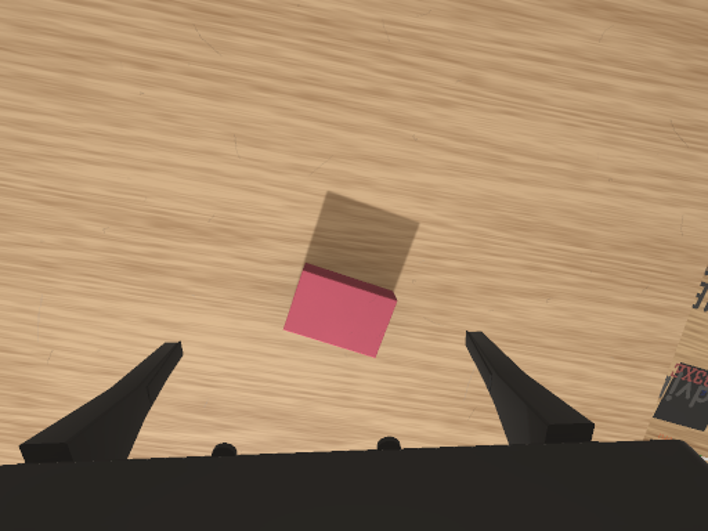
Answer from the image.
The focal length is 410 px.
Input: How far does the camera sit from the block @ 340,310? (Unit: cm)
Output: 21.8 cm
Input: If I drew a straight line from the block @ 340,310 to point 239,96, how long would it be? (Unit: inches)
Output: 4.8 in
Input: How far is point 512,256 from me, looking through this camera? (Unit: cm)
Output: 23.5 cm
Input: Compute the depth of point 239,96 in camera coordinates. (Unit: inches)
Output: 8.3 in
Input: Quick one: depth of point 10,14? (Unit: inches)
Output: 7.8 in
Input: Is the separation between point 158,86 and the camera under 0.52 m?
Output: Yes
